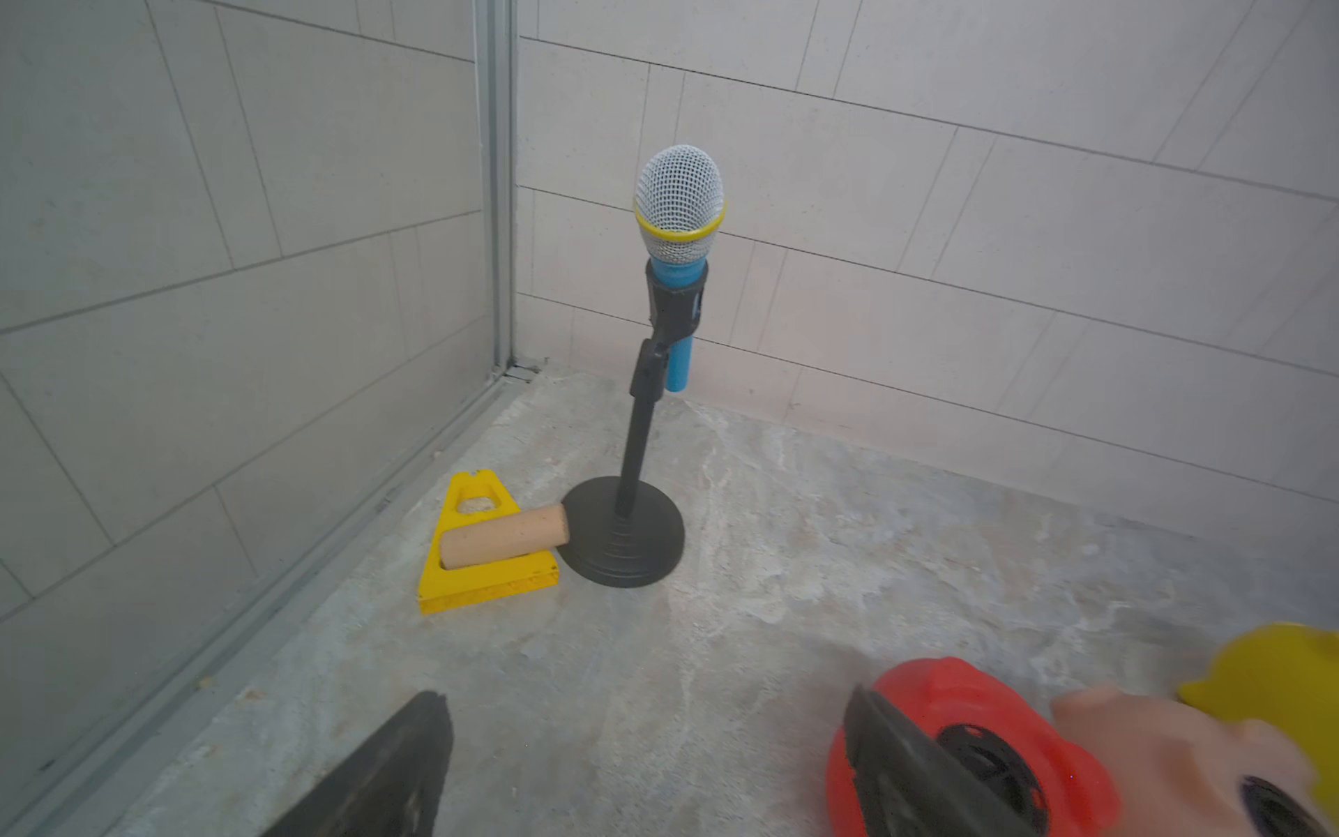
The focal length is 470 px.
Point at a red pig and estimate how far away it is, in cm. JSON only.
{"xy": [950, 687], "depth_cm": 22.3}
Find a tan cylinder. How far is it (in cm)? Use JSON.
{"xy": [501, 539], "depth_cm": 32.8}
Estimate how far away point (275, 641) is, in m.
0.288
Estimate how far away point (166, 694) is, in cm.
26.8
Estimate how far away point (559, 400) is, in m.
0.543
